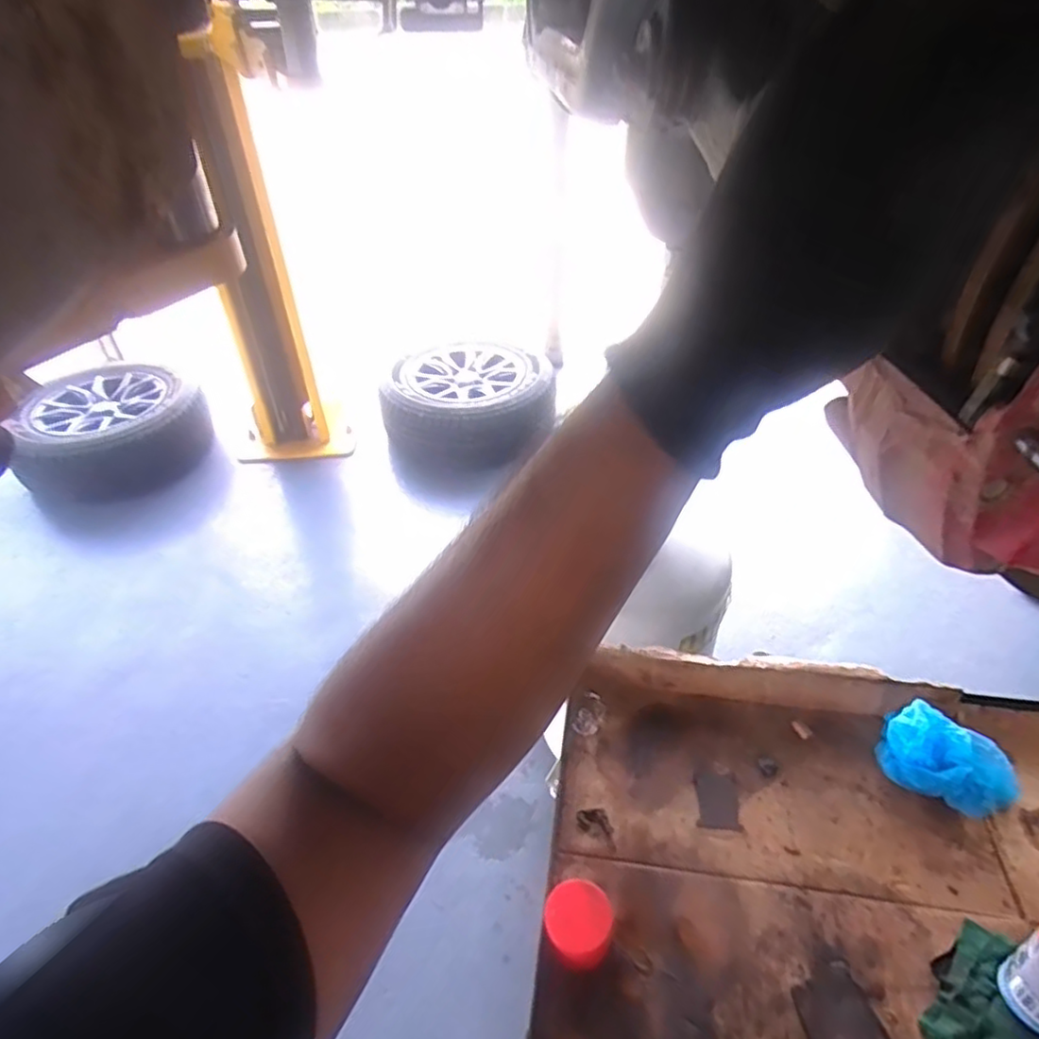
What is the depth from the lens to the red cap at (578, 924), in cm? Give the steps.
Edge pixels: (578, 878), (578, 970)
Real span parallel to the image plane ≈ 9.1 cm
Span in pixels = 970 - 878 = 92 px
Focal length ≈ 650 px
Depth = focal length × real span / span in pixels = 650 × 9.1 / 92 = 64.3 cm
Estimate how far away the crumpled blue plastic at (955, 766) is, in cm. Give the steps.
Edge pixels: (883, 723), (1016, 801)
Real span parallel to the image plane ≈ 17.7 cm
Span in pixels = √((1016 - 883)² + (801 - 723)²) = 154 px
Depth = focal length × real span / span in pixels = 650 × 17.7 / 154 = 74.7 cm
